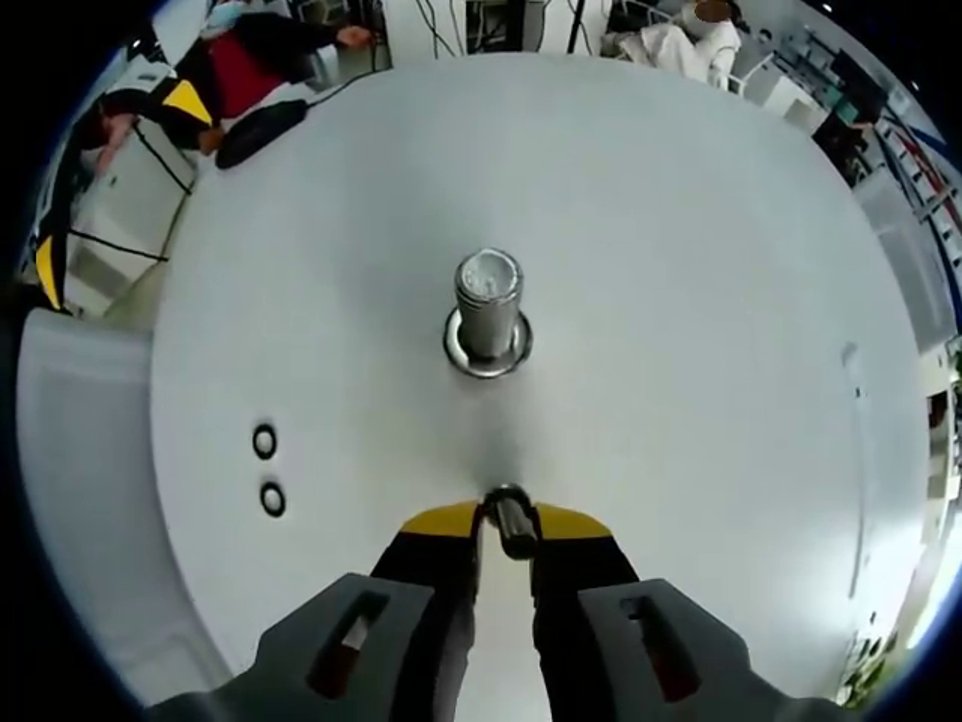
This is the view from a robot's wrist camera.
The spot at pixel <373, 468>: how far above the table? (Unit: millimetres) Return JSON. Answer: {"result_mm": 0}
